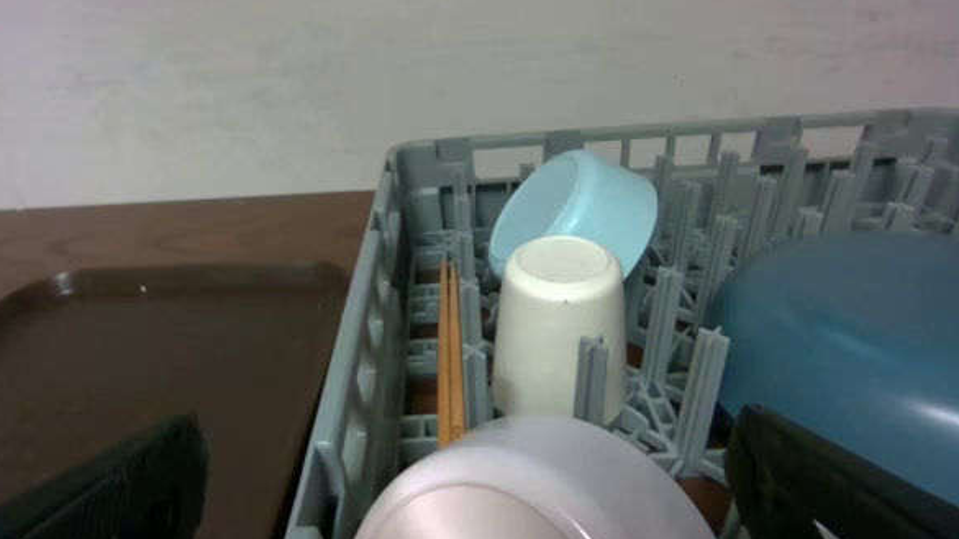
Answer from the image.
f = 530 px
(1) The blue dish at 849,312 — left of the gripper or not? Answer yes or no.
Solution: No
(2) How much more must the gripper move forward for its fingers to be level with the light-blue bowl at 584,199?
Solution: Roughly 22 cm
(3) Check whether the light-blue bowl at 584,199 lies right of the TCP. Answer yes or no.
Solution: Yes
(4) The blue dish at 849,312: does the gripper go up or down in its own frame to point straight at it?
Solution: Down
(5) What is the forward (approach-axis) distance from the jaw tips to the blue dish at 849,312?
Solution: Roughly 13 cm
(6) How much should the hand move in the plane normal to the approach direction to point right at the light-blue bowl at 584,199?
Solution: 7 cm right, 2 cm down
